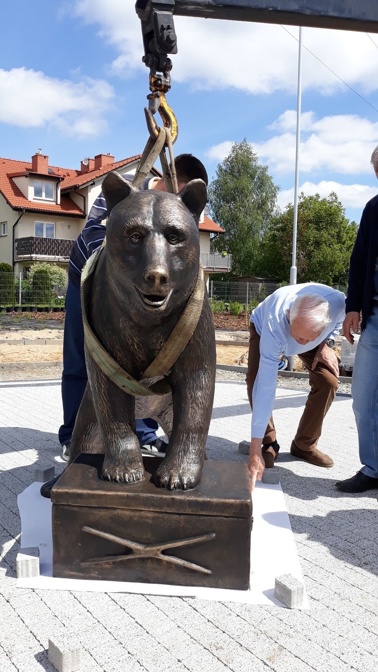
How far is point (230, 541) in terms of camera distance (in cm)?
188

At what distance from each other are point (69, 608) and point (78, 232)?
24407 millimetres

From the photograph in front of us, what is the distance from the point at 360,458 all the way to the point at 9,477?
1997 mm

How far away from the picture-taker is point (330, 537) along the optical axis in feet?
7.80

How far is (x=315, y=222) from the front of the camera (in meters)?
32.2

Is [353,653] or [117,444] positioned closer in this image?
[353,653]

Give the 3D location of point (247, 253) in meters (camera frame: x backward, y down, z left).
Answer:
(-33.50, -5.14, -3.61)

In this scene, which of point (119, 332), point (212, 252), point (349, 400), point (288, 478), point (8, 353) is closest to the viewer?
point (119, 332)

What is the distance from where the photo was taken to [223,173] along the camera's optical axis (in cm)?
3444

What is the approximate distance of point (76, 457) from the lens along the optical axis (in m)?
2.33

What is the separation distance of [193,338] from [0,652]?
1.12 m

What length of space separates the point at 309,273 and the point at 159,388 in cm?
3074

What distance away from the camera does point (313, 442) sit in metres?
3.54

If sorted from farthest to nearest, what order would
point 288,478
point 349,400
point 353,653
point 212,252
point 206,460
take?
point 212,252 > point 349,400 > point 288,478 > point 206,460 > point 353,653

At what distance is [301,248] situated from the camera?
32219 mm

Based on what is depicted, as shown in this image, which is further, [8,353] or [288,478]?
[8,353]

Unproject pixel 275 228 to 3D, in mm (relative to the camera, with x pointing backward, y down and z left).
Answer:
(-32875, -6523, -5270)

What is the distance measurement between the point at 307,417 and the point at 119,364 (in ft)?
6.35

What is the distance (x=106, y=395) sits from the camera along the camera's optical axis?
201 centimetres

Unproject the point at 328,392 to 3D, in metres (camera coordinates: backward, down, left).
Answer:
(-3.49, 0.36, -0.90)

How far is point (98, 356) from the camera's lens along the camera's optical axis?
1.96 meters

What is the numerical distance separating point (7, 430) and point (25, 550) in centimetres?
222

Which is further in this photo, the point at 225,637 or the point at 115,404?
the point at 115,404
